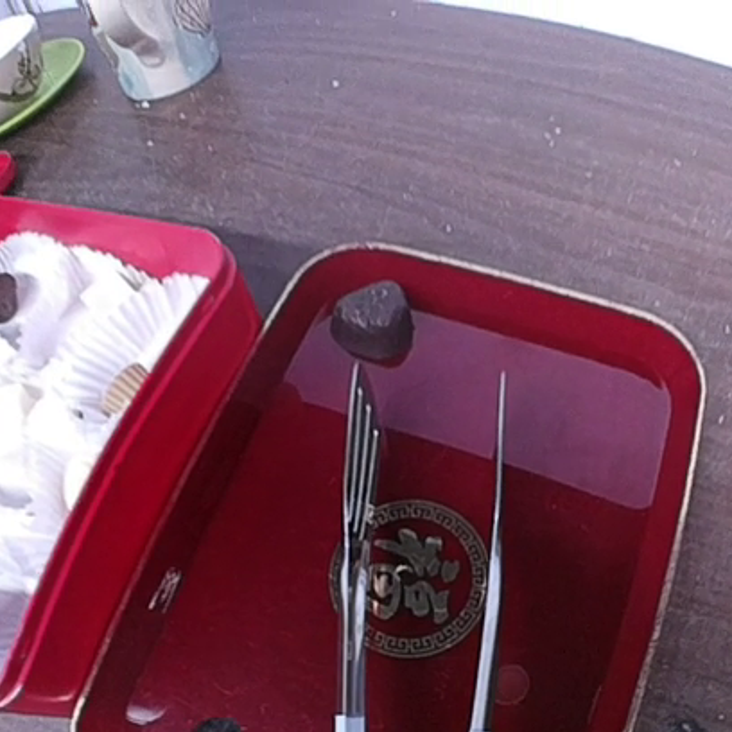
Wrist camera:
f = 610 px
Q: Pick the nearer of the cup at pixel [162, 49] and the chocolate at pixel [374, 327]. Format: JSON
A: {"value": "chocolate"}
